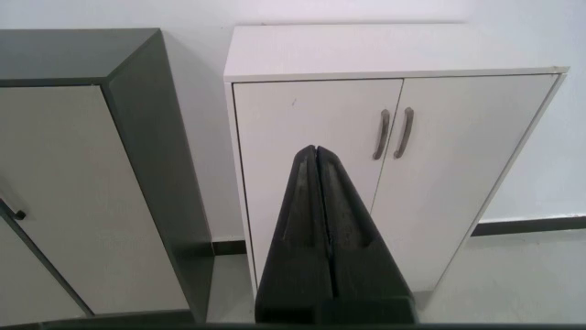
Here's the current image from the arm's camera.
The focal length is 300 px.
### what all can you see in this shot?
Two cabinets against a white wall with a dark baseboard, a light floor, and the black gripper in front.

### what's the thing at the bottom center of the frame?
It's the black gripper, with two tapered fingers pointing up into the view.

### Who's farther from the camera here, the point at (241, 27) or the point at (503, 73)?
the point at (241, 27)

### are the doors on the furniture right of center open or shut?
Both shut

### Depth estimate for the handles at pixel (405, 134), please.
roughly 47.0 cm

